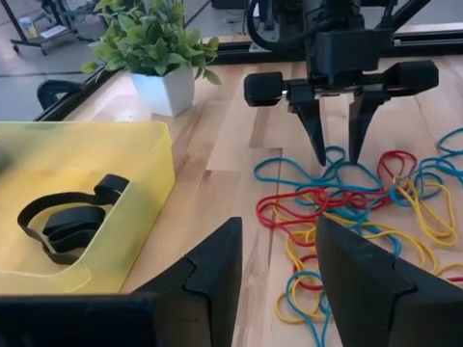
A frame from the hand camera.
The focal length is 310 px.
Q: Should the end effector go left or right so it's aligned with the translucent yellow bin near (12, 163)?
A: left
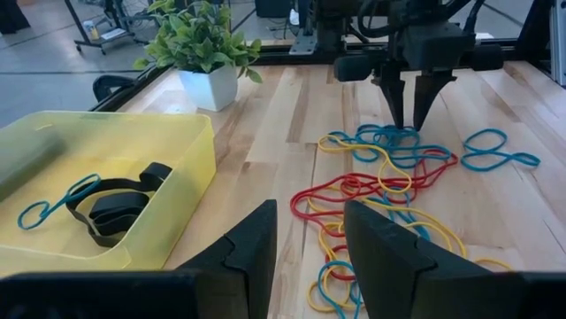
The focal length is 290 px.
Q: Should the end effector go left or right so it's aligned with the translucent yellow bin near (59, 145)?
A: left
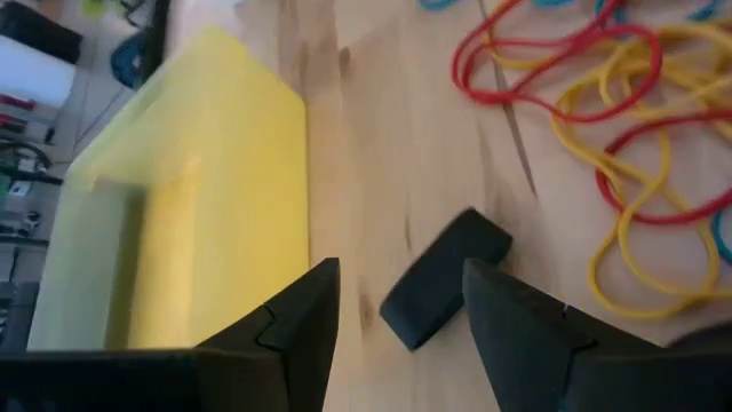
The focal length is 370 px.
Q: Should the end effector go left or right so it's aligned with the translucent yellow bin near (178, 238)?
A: left
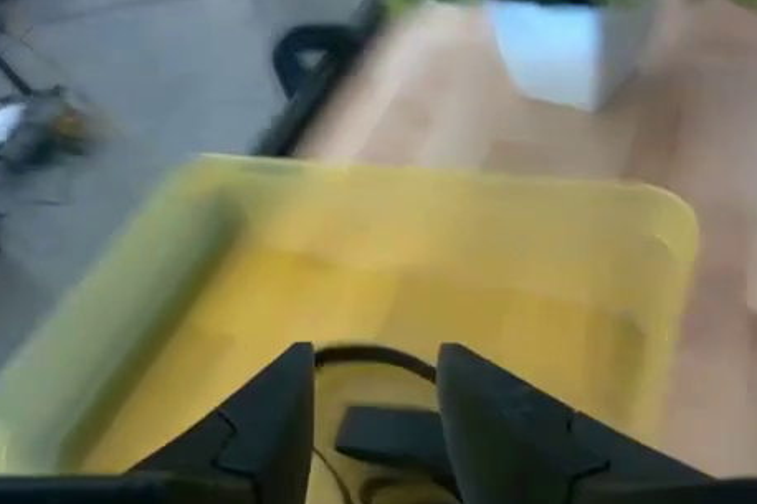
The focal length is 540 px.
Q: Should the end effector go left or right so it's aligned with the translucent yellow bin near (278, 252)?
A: left
